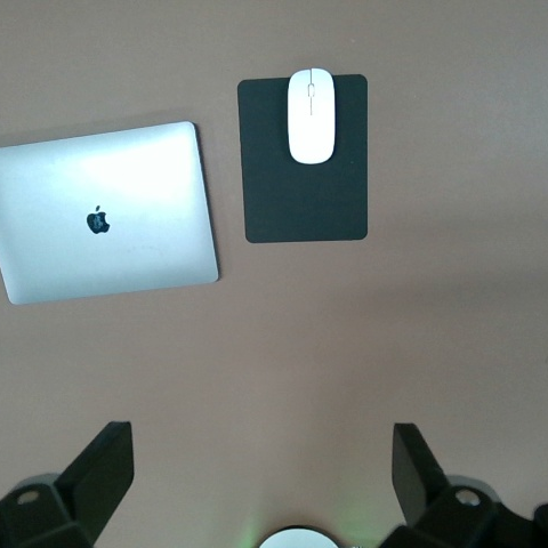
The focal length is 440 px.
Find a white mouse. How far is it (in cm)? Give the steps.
Position in the image: (311, 99)
Endpoints: (311, 69), (311, 163)
Apparent size = 163 - 69 = 94 px
Physical size ≈ 11.3 cm
Distance from the camera = focal length · physical size / apparent size = 440 · 11.3 / 94 = 52.9 cm
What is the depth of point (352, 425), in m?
0.663
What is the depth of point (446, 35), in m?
0.542
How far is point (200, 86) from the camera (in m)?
0.563
